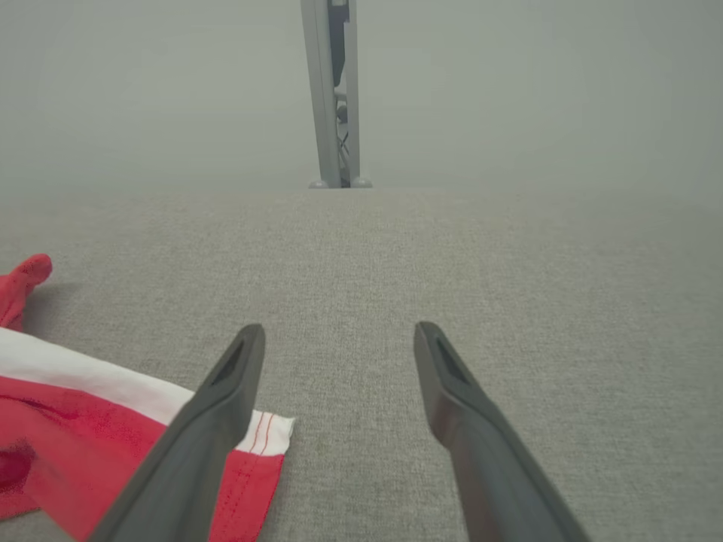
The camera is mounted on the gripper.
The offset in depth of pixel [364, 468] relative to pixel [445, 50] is -0.406 m.
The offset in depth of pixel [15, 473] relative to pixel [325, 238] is -0.164 m.
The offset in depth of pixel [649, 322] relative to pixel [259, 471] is 0.082 m.
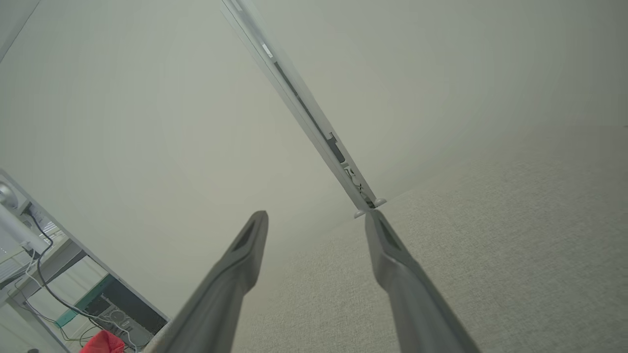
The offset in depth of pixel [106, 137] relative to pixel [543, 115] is 0.125 m.
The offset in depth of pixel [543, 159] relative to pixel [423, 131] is -0.370 m.
